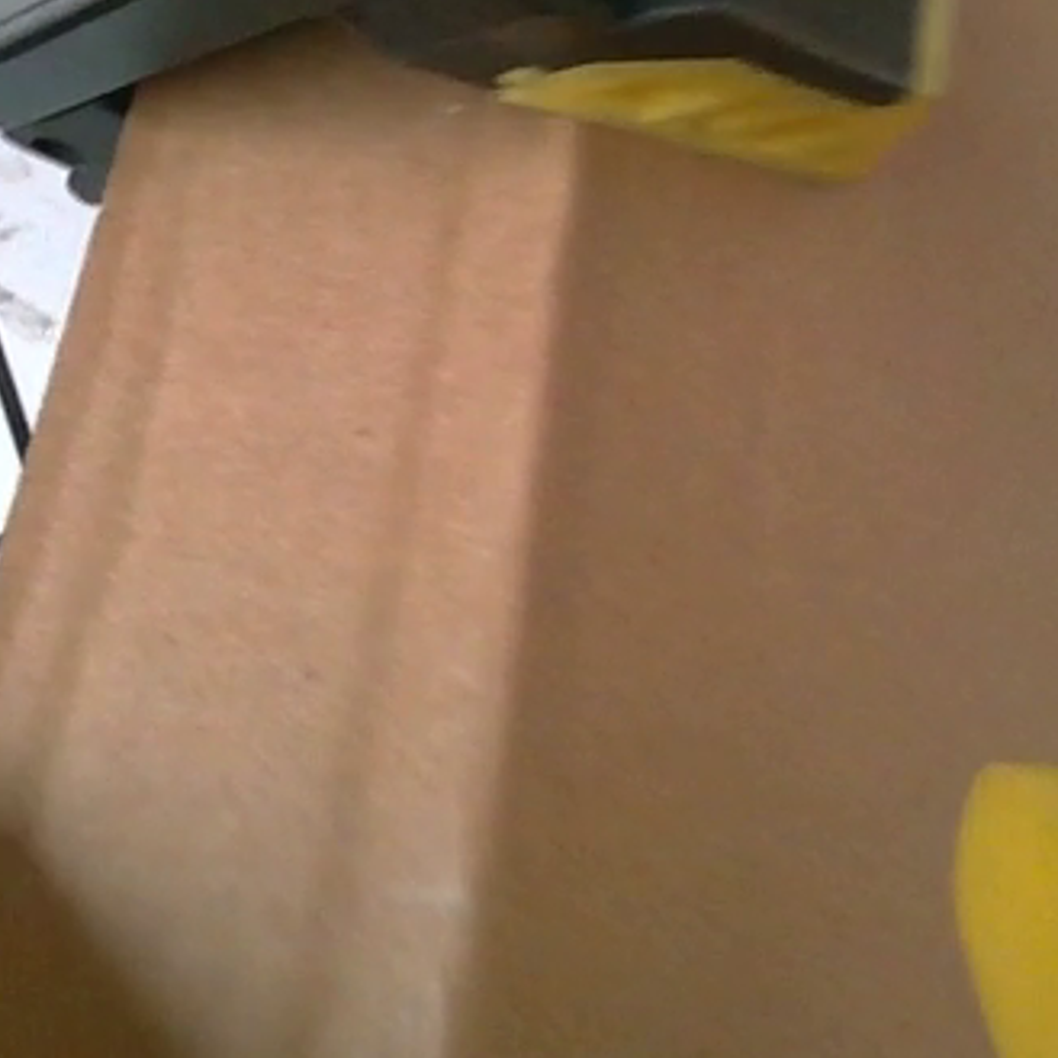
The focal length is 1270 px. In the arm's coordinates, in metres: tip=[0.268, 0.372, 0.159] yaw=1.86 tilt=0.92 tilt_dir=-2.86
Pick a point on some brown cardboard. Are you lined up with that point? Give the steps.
Brown cardboard: at (358, 873)
Going straight down, the gripper lands at: (390, 839)
Error right in the image ≈ -0.003 m
Error up in the image ≈ -0.002 m
Image right, in the arm's axes = (cos(yaw), sin(yaw)) = (cos(1.86), sin(1.86)) = (-0.285, 0.958)
Image up, in the arm's axes = (-sin(yaw), cos(yaw)) = (-0.958, -0.285)
Move = error right × image right + error up × image up = -0.003 × (-0.285, 0.958) + (-0.002) × (-0.958, -0.285) = (0.003, -0.002) m
Goal = tip + move = (0.268, 0.372) + (0.003, -0.002) = (0.271, 0.370) m
Length of the move = √(0.003² + (-0.002)²) = 0.004 m
Lined up (within 0.02 m)? 0.004 < 0.02, so yes
